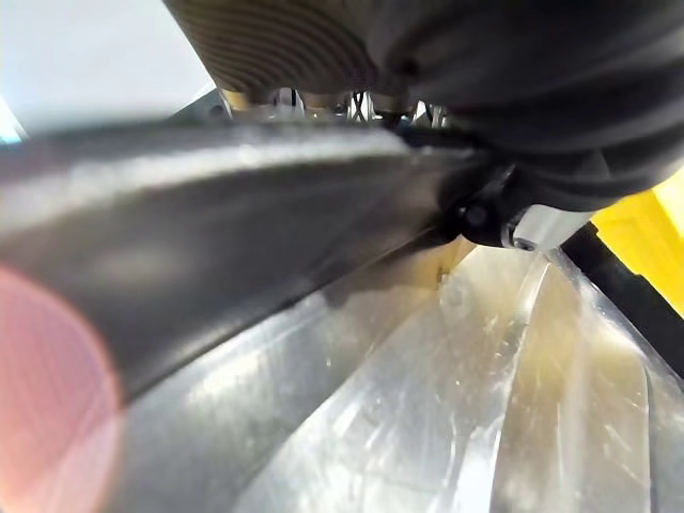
In camera coordinates, the spot at (x=144, y=220) has a depth of 4.6 centimeters.
A string stretched from the spot at (x=297, y=206) to the spot at (x=49, y=370) would measure 4.6 centimeters.
The distance of the spot at (x=661, y=155) from the spot at (x=148, y=367) is about 10.5 centimeters.
The spot at (x=297, y=206) sits 6.2 centimeters from the camera.
The distance from the camera to the spot at (x=661, y=155) comes out to 6.3 centimeters.
The distance from the camera to the spot at (x=49, y=370) is 5.0 centimeters.
